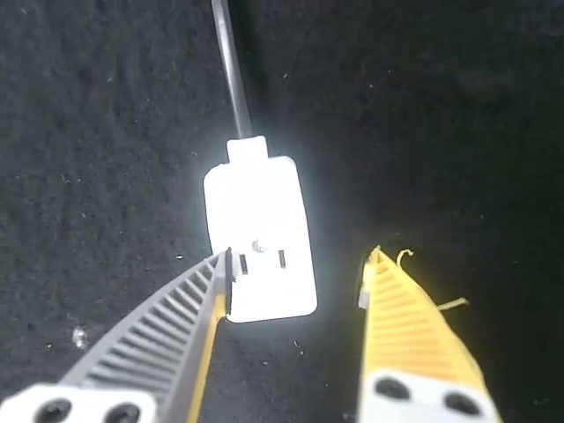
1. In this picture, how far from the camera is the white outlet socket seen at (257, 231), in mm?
About 126 mm.
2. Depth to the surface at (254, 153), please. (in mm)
About 130 mm.
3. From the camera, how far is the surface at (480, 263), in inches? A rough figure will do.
About 6 in.
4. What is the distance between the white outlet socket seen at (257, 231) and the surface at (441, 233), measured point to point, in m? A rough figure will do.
About 0.07 m.
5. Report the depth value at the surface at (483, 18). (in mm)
About 126 mm.
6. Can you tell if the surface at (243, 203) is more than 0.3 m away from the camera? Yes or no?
No.
